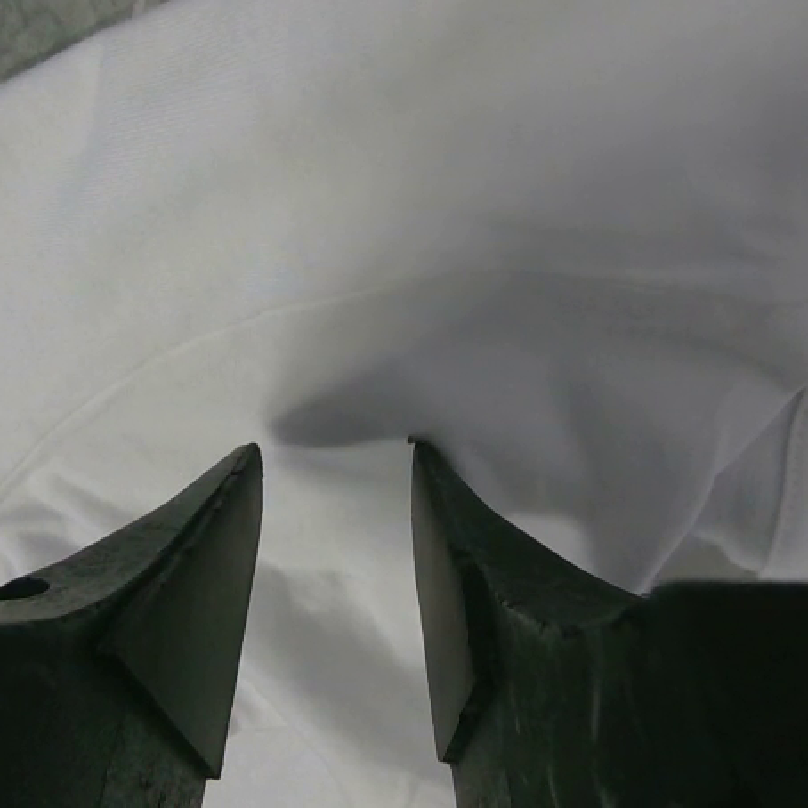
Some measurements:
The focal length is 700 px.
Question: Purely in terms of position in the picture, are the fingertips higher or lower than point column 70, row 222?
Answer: lower

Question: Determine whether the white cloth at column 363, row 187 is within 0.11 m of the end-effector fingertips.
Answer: yes

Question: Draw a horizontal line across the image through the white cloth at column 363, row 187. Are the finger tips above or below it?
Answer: below

